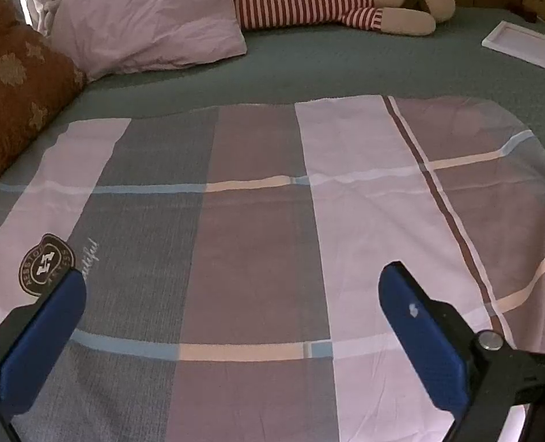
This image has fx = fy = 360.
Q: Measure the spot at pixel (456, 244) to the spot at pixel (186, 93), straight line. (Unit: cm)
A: 51.1
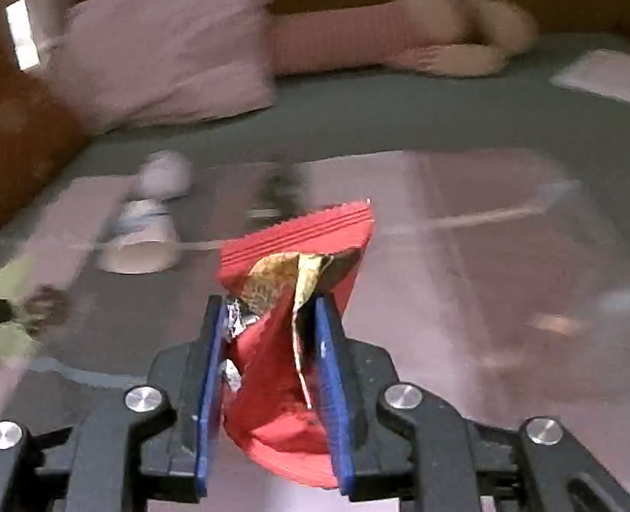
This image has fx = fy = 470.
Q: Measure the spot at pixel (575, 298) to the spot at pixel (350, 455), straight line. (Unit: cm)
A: 40.8
